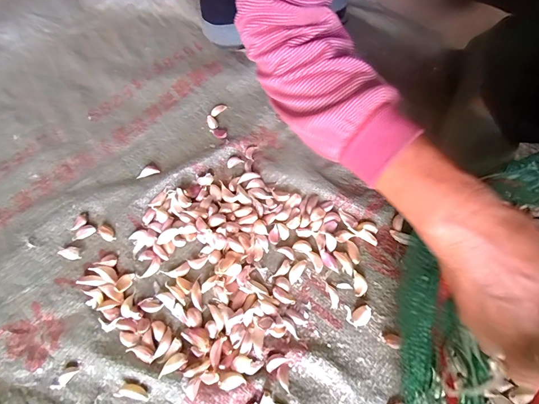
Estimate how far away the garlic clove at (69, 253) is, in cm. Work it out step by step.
Opposite edges: (57, 254), (80, 251)
True size ≈ 2.6 cm
Size in the image = √((80 − 57)² + (254 − 251)²) = 23 px
Focal length ≈ 320 px
Depth = focal length × true size / size in the image = 320 × 2.6 / 23 = 36.2 cm
